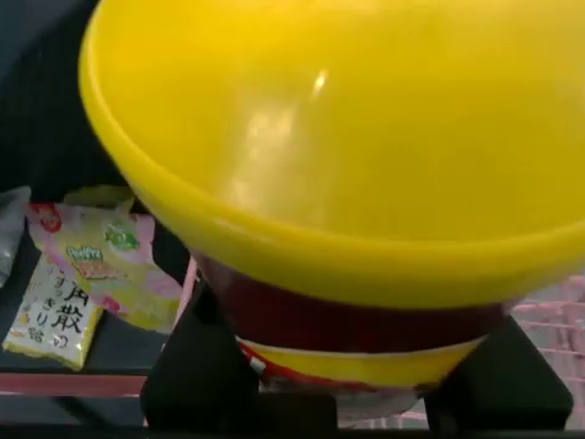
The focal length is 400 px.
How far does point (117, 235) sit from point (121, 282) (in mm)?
72

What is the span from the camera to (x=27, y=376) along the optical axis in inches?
21.62

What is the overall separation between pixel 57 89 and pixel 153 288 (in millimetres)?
275

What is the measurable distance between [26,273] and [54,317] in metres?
0.125

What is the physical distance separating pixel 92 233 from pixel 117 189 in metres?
0.261

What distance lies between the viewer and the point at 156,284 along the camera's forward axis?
431 mm

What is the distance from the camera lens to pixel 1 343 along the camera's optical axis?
0.570 metres

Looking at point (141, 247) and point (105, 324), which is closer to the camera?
point (141, 247)

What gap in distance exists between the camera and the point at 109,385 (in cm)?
53.3

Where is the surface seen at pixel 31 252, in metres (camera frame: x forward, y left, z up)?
(0.642, 0.412, -0.052)

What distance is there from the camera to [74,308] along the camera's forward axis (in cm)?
55.0

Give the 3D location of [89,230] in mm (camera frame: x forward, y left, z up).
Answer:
(414, 207, -11)

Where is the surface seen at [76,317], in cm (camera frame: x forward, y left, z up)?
(54.4, 28.9, -13.2)

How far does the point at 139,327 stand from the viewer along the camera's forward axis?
524 mm

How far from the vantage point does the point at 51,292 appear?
0.566 meters

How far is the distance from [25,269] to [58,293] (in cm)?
11.1

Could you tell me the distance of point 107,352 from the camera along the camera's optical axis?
0.531 metres

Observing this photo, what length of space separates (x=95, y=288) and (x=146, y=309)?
6.3 centimetres

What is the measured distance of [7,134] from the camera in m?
0.576
